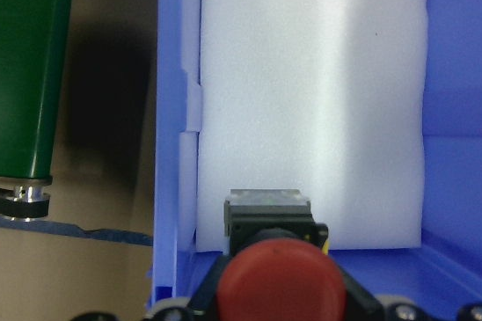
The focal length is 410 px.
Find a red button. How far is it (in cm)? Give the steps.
Location: (281, 290)
Edge pixels: (217, 288), (344, 288)
Apparent span = 344 − 217 = 127 px
Physical span ≈ 3.9 cm
Distance from the camera = focal length × physical span ÷ apparent span = 410 × 3.9 ÷ 127 = 12.6 cm
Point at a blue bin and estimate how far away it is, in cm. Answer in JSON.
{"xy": [468, 260], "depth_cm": 26.2}
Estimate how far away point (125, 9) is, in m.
0.331
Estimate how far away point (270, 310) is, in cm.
12.5
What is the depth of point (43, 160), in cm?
26.7
